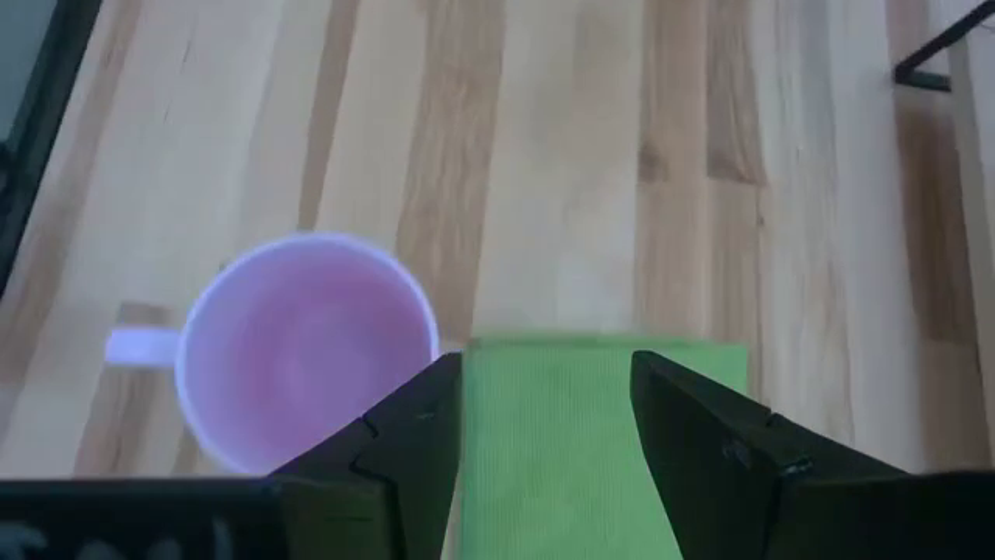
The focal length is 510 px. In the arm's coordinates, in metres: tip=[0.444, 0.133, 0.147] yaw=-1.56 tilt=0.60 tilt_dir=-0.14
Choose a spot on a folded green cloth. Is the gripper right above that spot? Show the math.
Folded green cloth: pixel (568, 444)
Spot straight below the gripper: (488, 388)
Offset right in the image ≈ 0.040 m
Offset up in the image ≈ -0.026 m
Image right, in the arm's axes = (cos(yaw), sin(yaw)) = (cos(-1.56), sin(-1.56)) = (0.011, -1.000)
Image up, in the arm's axes = (-sin(yaw), cos(yaw)) = (1.000, 0.011)
Move = offset right × image right + offset up × image up = 0.040 × (0.011, -1.000) + (-0.026) × (1.000, 0.011) = (-0.026, -0.040) m
Goal = tip + move = (0.444, 0.133) + (-0.026, -0.040) = (0.418, 0.093) m
Distance to move = √((-0.026)² + (-0.040)²) = 0.048 m
Lined up (within 0.02 m)? 0.048 ≥ 0.02, so no
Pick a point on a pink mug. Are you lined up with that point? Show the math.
Pink mug: pixel (303, 350)
Spot straight below the gripper: (488, 388)
Offset right in the image ≈ -0.094 m
Offset up in the image ≈ 0.019 m
Image right, in the arm's axes = (cos(yaw), sin(yaw)) = (cos(-1.56), sin(-1.56)) = (0.011, -1.000)
Image up, in the arm's axes = (-sin(yaw), cos(yaw)) = (1.000, 0.011)
Move = offset right × image right + offset up × image up = -0.094 × (0.011, -1.000) + 0.019 × (1.000, 0.011) = (0.018, 0.094) m
Goal = tip + move = (0.444, 0.133) + (0.018, 0.094) = (0.462, 0.227) m
Distance to move = √(0.018² + 0.094²) = 0.096 m
Lined up (within 0.02 m)? 0.096 ≥ 0.02, so no
